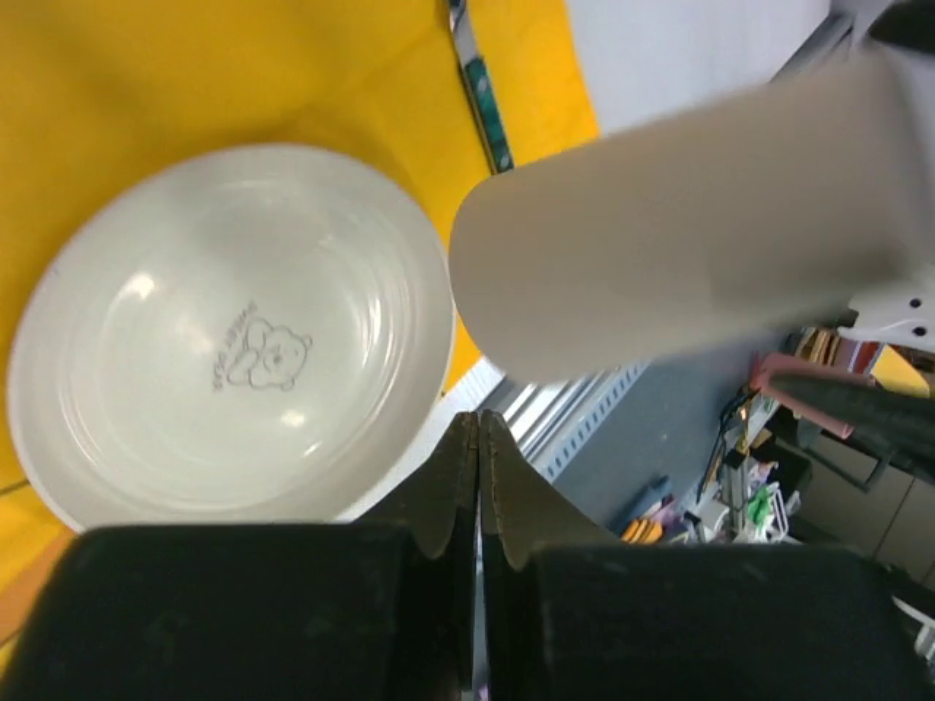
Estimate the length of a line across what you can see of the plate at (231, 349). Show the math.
Actual span ≈ 19.1 cm
Edge pixels: (15, 343), (453, 326)
Span in the image = sqrt((453 - 15)^2 + (343 - 326)^2) = 438 px
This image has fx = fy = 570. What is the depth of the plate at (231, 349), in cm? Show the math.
Distance = focal length * actual span / span in the image = 570 * 19.1 / 438 = 24.9 cm
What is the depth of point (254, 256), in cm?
24.8
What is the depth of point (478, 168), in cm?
32.0
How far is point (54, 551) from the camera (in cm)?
24.3
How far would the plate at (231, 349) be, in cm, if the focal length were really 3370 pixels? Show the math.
Distance = focal length * actual span / span in the image = 3370 * 19.1 / 438 = 147.0 cm
